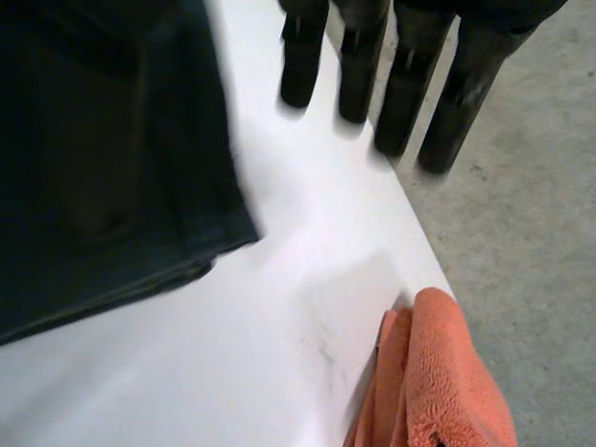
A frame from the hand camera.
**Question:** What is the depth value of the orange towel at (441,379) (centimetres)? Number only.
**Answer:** 22.8

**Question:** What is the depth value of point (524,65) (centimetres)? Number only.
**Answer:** 47.3

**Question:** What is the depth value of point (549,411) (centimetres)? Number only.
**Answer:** 62.1

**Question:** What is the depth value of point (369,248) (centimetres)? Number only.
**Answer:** 38.6

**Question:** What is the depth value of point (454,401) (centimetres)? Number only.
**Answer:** 20.9

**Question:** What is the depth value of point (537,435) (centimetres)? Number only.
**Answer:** 64.4

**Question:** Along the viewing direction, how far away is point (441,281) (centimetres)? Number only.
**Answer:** 57.9

